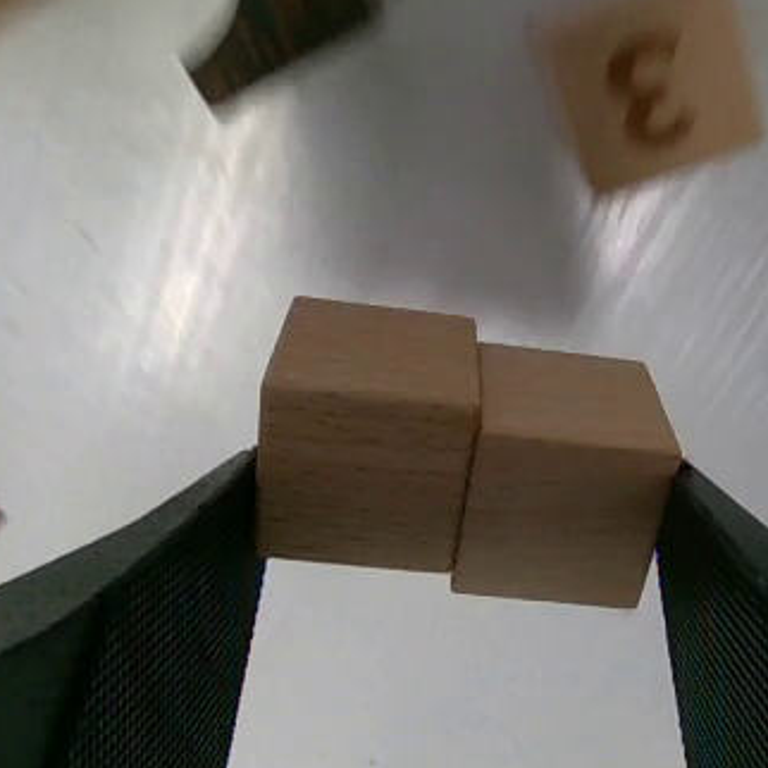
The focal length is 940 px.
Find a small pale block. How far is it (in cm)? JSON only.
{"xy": [580, 459], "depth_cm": 13.4}
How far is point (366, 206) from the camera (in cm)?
18.3
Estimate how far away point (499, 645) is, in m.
0.230
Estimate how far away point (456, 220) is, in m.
0.185
